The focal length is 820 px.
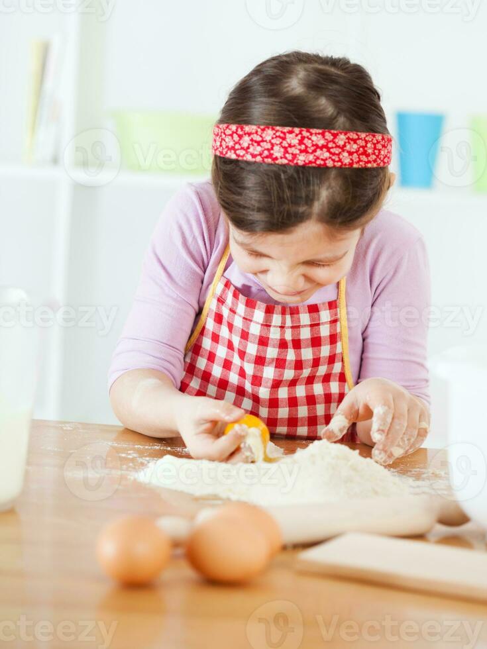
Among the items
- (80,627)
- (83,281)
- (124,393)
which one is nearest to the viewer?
(80,627)

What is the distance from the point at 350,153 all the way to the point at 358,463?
1.21 ft

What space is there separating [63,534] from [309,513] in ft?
0.61

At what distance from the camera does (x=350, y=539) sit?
58 cm

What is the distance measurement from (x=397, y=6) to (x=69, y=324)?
4.05ft

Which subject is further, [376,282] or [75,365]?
[75,365]

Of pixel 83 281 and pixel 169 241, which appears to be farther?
pixel 83 281

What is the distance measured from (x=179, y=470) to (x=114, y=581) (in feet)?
0.99

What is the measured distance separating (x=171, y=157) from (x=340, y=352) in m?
0.99

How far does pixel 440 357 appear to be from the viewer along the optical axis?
631 mm

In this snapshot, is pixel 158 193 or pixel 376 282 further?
pixel 158 193

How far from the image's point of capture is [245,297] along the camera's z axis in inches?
47.6

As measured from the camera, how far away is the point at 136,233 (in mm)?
2354

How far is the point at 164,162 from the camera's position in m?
2.06

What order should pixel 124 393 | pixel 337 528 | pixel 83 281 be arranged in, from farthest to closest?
pixel 83 281 → pixel 124 393 → pixel 337 528

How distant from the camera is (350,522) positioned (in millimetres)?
620

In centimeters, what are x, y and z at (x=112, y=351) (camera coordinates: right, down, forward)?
(-38, 8, 235)

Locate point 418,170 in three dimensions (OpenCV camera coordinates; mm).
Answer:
(443, -391, 2070)

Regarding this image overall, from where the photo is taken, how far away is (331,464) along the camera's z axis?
2.50 feet

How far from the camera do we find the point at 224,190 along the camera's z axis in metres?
1.02

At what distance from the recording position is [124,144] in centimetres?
206

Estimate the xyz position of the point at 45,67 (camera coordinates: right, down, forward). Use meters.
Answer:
(-0.50, -0.65, 2.07)

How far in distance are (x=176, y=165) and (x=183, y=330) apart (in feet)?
3.21
